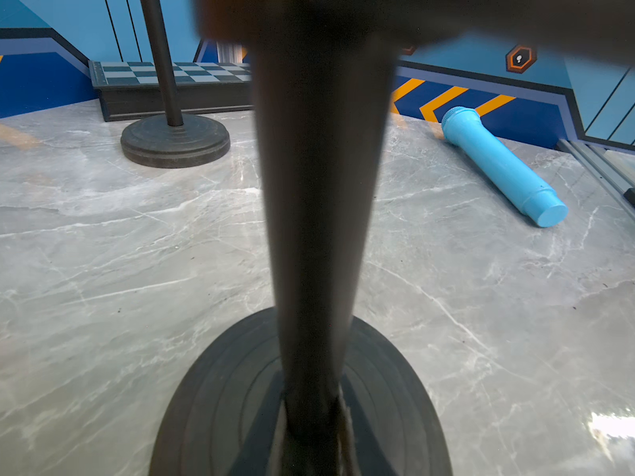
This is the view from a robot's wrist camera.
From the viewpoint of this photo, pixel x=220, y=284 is 0.17 m away.
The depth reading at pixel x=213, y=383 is 0.12 m.
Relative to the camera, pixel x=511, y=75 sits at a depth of 0.49 m.
